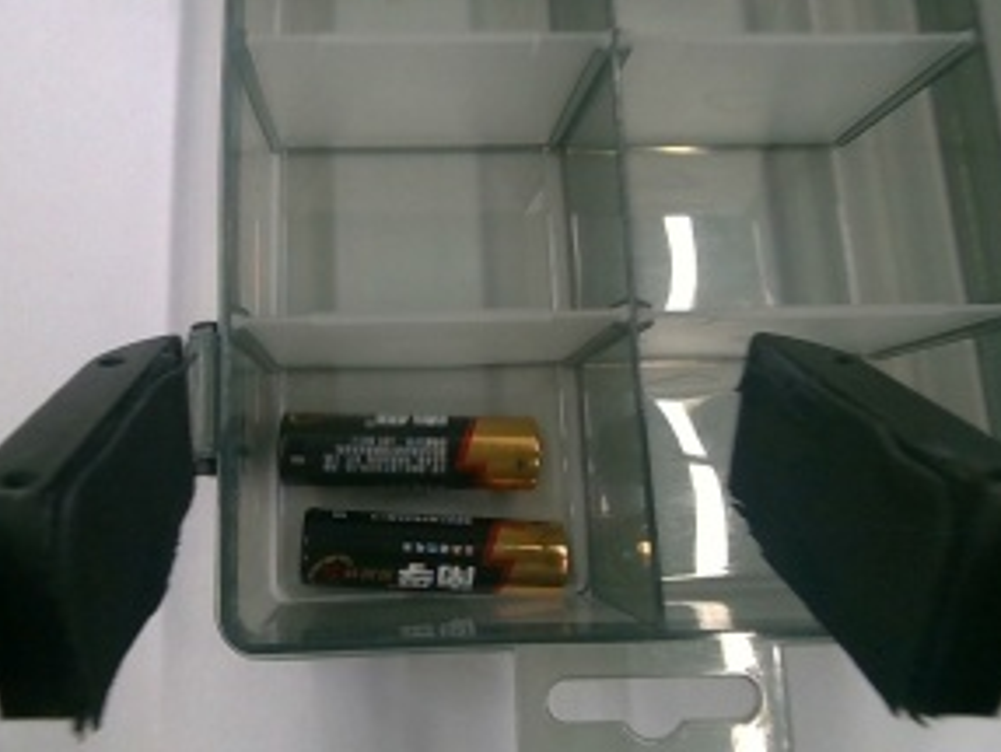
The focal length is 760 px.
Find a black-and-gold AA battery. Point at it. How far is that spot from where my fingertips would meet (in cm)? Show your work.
Where the fingertips would meet: at (454, 376), depth ≈ 11.2 cm
Black-and-gold AA battery: at (428, 449), depth ≈ 14.3 cm
Ahead = object depth - fingertip depth = 14.3 - 11.2 = 3.1 cm
Right of the fingertips ≈ -0.2 cm
Down from the fingertips ≈ 1.6 cm
Straight-line distance = √(ahead² + right² + down²) = √(3.1² + (-0.2)² + 1.6²) = 3.5 cm
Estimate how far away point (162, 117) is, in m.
0.170
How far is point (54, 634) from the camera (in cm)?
6.3
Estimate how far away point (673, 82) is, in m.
0.141
